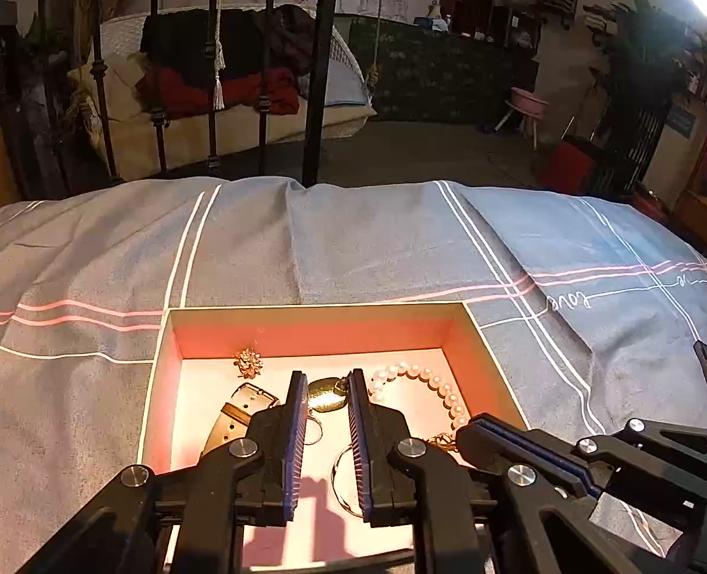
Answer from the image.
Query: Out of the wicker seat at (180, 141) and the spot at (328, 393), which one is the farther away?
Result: The wicker seat.
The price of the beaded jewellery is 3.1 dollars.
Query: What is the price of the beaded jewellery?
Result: The beaded jewellery costs 3.1 dollars.
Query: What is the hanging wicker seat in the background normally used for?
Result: Sitting and relaxing
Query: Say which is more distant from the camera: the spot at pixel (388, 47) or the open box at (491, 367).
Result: The spot at pixel (388, 47).
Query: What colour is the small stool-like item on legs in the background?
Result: Pink
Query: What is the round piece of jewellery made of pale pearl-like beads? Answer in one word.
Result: Bracelet
